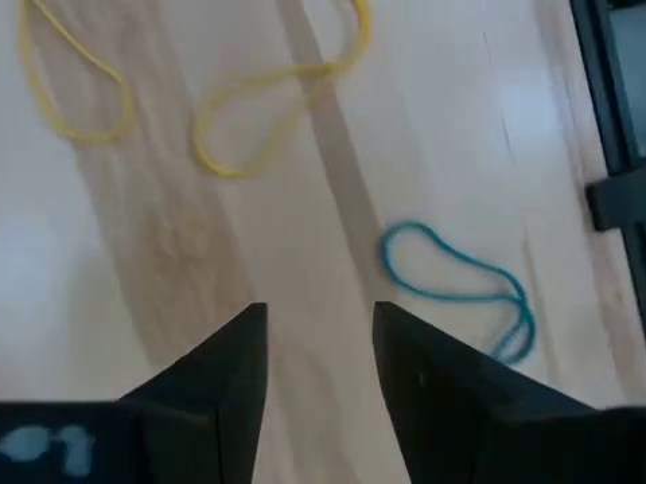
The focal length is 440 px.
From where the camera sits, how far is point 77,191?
0.493ft

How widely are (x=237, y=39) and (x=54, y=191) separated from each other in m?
0.089

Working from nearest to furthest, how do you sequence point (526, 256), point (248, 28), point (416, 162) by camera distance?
point (248, 28), point (416, 162), point (526, 256)

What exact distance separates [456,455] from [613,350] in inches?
8.16

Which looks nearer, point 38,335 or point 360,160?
point 38,335

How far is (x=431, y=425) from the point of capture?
7.8cm

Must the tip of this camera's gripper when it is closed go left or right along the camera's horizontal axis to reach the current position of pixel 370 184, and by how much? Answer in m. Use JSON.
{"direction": "right", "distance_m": 0.019}

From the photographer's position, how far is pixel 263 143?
17.2cm

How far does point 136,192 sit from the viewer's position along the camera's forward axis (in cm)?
15.7

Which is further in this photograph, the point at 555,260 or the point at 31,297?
the point at 555,260

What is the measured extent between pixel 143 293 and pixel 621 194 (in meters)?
0.224

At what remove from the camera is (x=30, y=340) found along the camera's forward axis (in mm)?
146

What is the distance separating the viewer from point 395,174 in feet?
0.625

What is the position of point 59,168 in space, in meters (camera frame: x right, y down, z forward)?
(-0.094, -0.026, 0.148)

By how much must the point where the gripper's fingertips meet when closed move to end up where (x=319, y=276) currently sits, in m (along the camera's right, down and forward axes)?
(-0.002, -0.006, 0.071)

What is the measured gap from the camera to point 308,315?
0.180 meters

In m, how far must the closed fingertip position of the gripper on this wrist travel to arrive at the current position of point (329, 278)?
0.072

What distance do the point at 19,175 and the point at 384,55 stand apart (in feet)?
0.492

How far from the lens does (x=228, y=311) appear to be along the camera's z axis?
16.9cm

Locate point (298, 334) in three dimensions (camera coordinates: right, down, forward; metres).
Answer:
(-0.011, 0.038, 0.178)

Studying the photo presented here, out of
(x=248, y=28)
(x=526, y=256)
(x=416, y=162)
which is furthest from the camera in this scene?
(x=526, y=256)

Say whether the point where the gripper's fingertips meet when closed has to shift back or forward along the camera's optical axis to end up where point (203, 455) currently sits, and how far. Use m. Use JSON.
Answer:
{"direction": "back", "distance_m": 0.061}

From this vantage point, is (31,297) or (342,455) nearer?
(31,297)

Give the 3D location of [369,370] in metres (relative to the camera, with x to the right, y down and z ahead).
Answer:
(0.019, 0.055, 0.189)

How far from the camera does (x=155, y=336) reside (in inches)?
6.30

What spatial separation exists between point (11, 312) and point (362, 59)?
0.548ft

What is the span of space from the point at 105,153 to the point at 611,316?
0.248 metres
